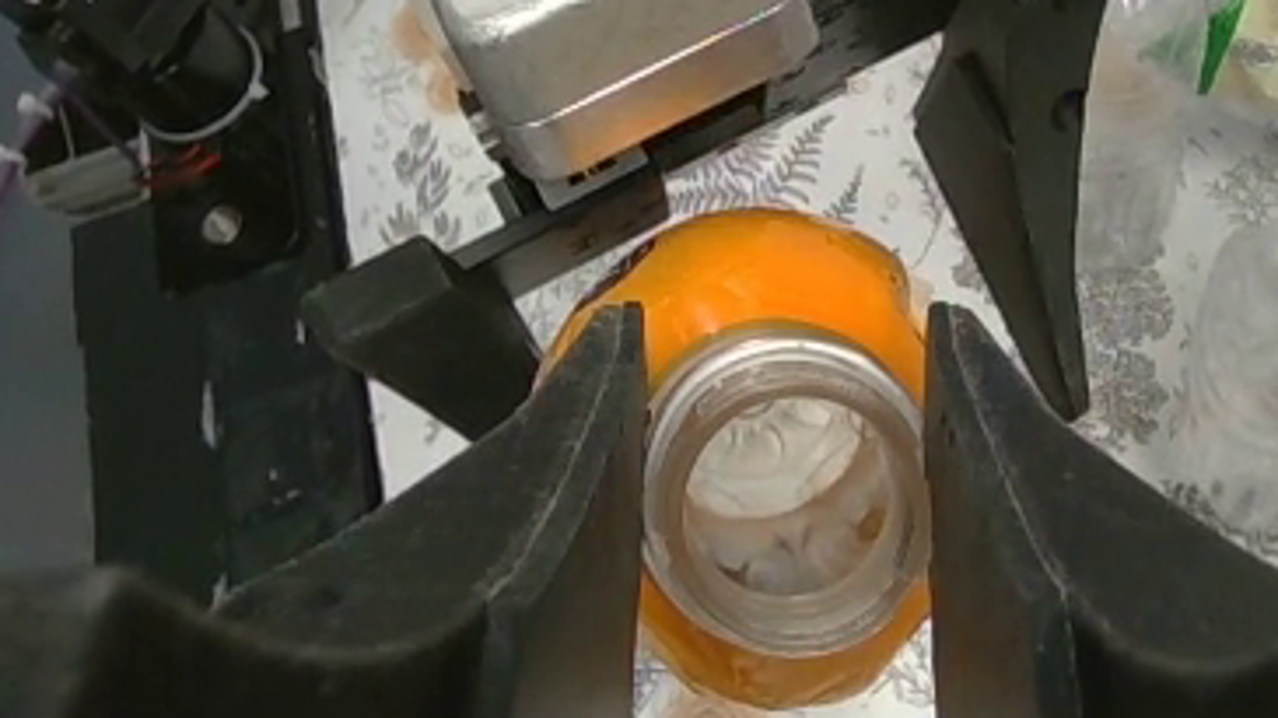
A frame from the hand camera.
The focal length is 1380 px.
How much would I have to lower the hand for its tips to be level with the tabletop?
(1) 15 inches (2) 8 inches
1
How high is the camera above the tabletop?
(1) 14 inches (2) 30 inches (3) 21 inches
3
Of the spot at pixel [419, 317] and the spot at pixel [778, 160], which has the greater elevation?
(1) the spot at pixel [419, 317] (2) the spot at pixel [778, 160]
1
